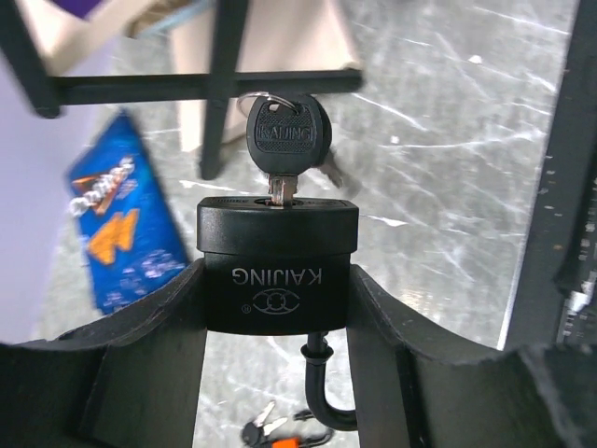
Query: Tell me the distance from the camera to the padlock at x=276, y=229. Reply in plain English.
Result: Close to 0.122 m.
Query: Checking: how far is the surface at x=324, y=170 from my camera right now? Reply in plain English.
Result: It's 0.419 m away.
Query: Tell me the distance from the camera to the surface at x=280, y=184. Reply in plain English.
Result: 0.133 m or so.
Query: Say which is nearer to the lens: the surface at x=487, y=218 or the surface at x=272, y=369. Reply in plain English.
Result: The surface at x=487, y=218 is nearer.
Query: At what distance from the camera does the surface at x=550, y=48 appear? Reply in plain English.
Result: Around 0.326 m.
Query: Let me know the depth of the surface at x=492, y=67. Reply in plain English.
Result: Around 0.347 m.
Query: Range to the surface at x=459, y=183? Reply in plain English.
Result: I'd estimate 0.346 m.
